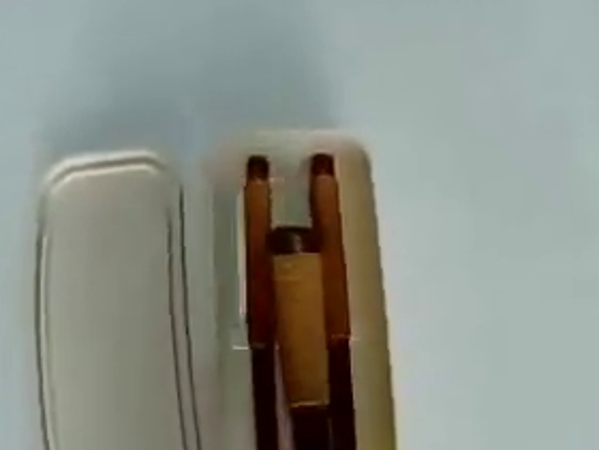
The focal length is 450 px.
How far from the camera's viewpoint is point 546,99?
0.617 ft

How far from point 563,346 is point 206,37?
0.193 metres

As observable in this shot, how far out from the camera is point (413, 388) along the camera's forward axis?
14.1cm

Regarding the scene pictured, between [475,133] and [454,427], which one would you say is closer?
[454,427]

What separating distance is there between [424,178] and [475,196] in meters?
0.022

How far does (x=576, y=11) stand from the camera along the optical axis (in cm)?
21.7

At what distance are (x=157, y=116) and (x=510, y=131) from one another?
146mm

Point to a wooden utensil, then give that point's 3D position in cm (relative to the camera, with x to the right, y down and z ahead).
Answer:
(302, 410), at (0.1, 4.8, 11.1)

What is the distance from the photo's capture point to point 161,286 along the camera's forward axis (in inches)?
5.64

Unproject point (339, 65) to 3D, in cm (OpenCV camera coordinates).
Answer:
(1.6, -6.7, 18.0)

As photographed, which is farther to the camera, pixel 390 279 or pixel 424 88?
pixel 424 88

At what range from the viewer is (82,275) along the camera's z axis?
142 millimetres

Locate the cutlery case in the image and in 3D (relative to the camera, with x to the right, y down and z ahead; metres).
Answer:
(112, 388), at (-0.061, 0.052, 0.131)

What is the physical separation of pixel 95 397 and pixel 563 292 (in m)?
0.178

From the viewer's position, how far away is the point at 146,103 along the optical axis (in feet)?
0.546

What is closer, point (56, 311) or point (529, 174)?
point (56, 311)

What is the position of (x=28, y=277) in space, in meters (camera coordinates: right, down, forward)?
(-0.097, 0.017, 0.141)

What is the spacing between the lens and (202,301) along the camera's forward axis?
14.4cm

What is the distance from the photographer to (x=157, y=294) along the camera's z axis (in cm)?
14.2
